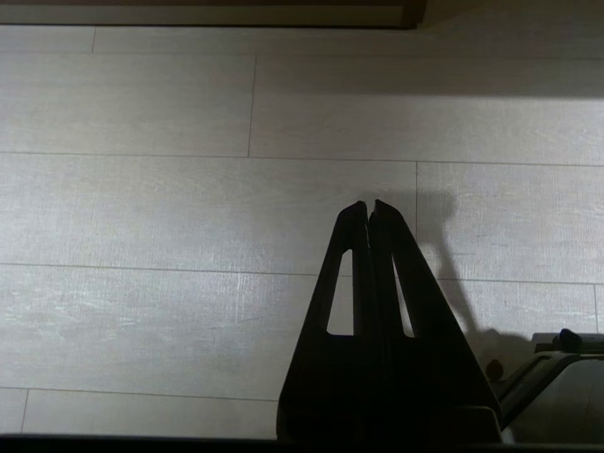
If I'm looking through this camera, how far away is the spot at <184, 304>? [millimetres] About 677mm
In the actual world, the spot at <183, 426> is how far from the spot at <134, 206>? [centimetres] About 36.7cm
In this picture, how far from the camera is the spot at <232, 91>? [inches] About 29.0in
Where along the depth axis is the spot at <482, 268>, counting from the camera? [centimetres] About 63.5cm
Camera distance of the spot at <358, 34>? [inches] About 28.7in
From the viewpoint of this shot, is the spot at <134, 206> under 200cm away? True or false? True
